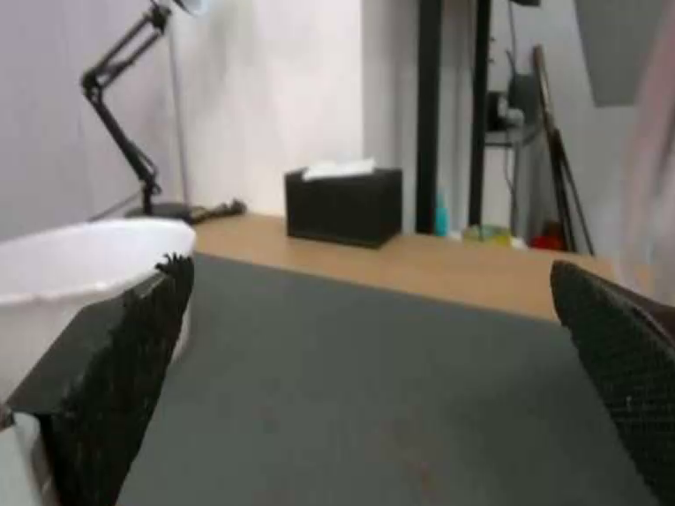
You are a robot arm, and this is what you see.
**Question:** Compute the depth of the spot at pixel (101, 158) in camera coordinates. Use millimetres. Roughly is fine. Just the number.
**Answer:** 1225

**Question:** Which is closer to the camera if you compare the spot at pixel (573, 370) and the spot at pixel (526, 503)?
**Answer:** spot at pixel (526, 503)

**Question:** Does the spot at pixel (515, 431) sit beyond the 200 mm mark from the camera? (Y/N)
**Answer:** Y.

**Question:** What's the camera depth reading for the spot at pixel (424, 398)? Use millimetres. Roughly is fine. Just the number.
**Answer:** 403

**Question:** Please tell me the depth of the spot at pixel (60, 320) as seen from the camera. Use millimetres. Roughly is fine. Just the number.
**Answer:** 357

